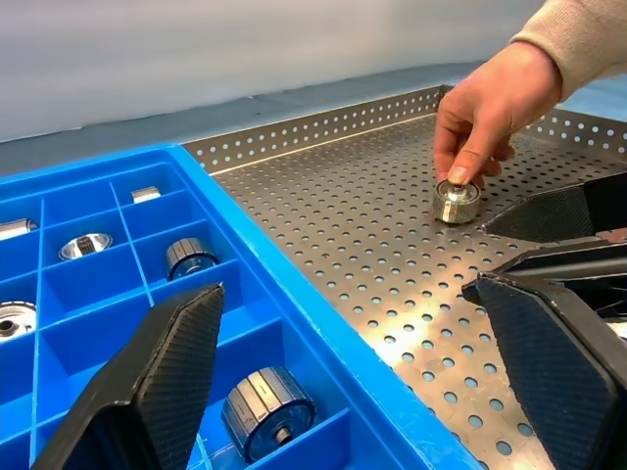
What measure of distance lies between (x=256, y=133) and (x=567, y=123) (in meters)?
0.370

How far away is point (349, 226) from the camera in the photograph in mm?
338

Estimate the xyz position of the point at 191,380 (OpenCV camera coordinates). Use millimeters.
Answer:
(-26, 31, 82)

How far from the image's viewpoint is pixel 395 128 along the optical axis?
0.559 m

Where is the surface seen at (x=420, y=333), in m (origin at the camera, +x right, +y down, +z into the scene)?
(0.064, 0.058, 0.231)

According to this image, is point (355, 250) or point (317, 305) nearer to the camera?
point (317, 305)

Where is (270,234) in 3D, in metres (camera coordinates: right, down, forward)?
(-0.037, -0.002, 0.333)

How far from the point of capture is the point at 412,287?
0.875 feet

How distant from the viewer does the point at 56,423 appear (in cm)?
14.9

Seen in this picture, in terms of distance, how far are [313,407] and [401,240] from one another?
0.590 feet

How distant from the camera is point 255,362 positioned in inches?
7.51

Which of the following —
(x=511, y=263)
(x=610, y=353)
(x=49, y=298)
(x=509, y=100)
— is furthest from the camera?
(x=509, y=100)

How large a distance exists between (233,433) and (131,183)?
263 mm

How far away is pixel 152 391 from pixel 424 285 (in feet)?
0.749

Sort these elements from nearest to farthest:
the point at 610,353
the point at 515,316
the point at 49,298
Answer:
the point at 610,353
the point at 515,316
the point at 49,298

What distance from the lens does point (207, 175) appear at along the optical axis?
29.8 cm

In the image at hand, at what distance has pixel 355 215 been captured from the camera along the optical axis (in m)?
0.354

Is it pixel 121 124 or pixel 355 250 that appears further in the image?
pixel 121 124

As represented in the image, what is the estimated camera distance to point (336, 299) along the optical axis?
0.854 ft

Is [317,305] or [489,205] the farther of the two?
[489,205]

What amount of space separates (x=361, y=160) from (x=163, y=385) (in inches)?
16.72

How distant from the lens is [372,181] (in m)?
0.414

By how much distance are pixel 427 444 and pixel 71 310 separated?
0.233m
